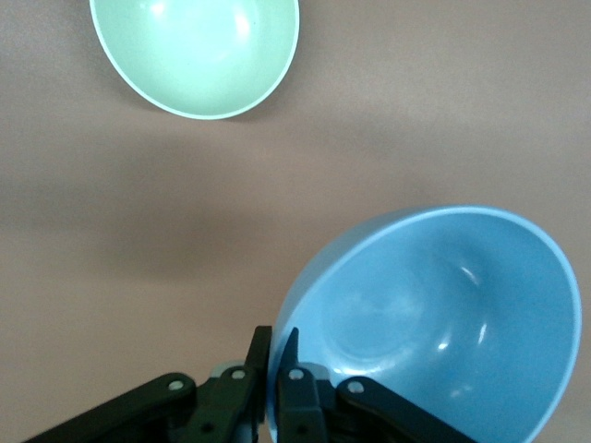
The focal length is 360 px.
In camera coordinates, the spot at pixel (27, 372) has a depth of 359 mm.
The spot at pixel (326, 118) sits 335 mm from the camera.
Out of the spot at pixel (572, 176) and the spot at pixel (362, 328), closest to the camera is the spot at pixel (362, 328).
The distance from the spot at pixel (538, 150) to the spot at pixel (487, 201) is 79 mm.
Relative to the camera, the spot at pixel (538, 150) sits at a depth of 400 mm.
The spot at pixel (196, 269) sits 360 mm from the camera.
